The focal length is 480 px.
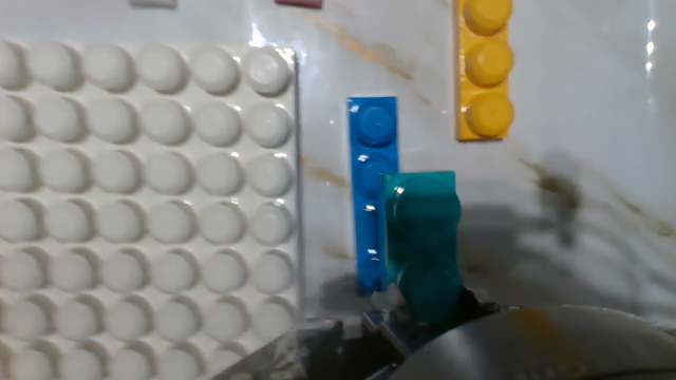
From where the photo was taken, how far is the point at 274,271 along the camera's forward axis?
30.7cm

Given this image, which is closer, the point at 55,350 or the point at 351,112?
the point at 351,112

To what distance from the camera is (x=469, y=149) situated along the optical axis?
1.100 feet

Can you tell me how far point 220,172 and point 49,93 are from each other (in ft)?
0.39

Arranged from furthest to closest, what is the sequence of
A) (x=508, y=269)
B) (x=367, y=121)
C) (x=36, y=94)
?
(x=508, y=269) → (x=36, y=94) → (x=367, y=121)

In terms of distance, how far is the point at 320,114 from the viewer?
0.33 metres

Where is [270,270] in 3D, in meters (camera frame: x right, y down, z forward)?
(-0.048, 0.050, 0.307)

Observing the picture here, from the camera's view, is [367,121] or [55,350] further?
[55,350]

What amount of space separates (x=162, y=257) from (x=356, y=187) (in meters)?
0.13

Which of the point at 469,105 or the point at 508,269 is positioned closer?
the point at 469,105

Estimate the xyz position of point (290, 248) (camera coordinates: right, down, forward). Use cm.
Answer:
(-3.6, 3.7, 31.8)

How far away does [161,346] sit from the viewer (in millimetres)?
320

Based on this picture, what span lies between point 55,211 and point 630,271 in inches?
15.54

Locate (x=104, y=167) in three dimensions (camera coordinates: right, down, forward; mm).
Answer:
(-149, -16, 297)

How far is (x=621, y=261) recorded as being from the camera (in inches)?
13.71

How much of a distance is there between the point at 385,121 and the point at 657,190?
8.41 inches

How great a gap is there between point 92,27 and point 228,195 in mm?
144

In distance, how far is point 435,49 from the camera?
0.33 m

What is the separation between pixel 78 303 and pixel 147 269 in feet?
0.16

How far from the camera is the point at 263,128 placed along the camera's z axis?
293mm

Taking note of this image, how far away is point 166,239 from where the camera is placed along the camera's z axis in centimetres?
30.5

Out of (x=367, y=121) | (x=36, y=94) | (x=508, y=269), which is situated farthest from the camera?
(x=508, y=269)

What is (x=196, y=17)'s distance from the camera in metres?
0.32
